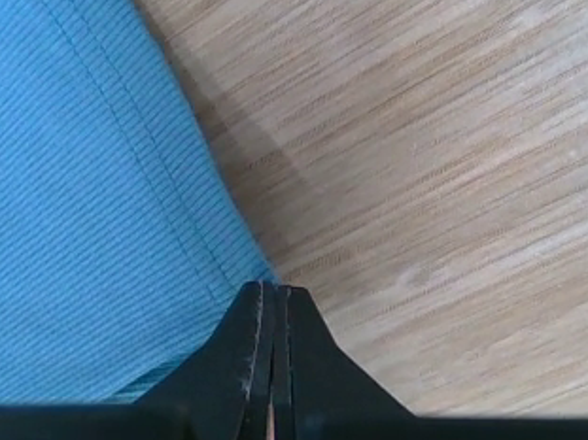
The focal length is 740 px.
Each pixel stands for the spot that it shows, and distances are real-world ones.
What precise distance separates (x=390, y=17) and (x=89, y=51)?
0.065m

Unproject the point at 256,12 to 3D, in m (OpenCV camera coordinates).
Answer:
(-0.008, -0.042, 0.150)

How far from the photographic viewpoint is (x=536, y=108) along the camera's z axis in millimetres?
145

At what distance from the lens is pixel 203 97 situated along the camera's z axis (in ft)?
0.520

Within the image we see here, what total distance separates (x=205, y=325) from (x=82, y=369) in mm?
37

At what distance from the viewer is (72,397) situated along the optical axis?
19.0 centimetres

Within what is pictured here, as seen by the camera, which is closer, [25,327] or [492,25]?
[492,25]

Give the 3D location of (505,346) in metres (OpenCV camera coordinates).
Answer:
(0.046, 0.028, 0.162)

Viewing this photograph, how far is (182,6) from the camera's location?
0.502 ft

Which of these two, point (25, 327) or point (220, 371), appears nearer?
point (220, 371)

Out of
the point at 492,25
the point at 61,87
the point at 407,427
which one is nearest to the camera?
the point at 407,427

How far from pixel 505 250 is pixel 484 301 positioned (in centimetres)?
1.3

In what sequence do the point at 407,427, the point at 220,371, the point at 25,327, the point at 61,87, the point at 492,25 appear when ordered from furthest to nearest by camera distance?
the point at 25,327 > the point at 61,87 > the point at 492,25 > the point at 220,371 > the point at 407,427

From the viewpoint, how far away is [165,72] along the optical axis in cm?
15.7

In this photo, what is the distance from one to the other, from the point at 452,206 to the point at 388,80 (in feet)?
0.097

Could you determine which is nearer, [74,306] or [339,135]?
[339,135]

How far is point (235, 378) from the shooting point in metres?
0.094

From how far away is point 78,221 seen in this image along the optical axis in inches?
6.88

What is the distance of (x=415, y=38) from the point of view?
14.5 centimetres

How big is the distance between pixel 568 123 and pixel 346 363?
7.5 centimetres

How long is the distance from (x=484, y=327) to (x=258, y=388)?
8.5 centimetres

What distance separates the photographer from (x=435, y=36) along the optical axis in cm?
14.4

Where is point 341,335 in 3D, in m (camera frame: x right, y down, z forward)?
(0.011, 0.026, 0.170)
